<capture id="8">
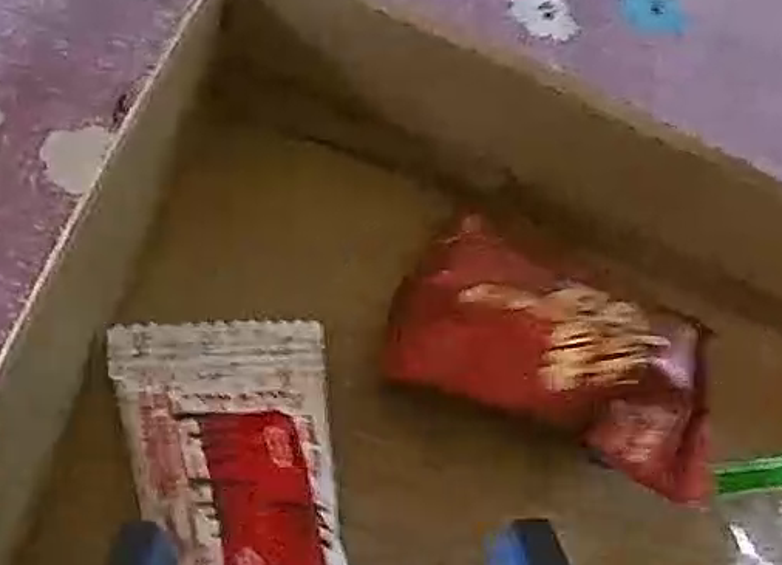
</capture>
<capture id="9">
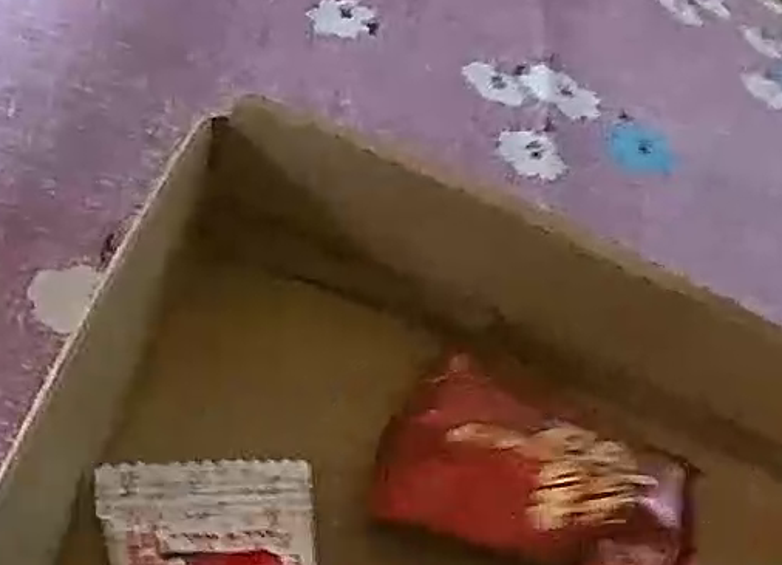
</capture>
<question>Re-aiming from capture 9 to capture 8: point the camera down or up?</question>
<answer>down</answer>
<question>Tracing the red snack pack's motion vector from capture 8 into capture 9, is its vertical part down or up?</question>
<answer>down</answer>
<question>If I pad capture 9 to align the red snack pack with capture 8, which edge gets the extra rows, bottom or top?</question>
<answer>bottom</answer>
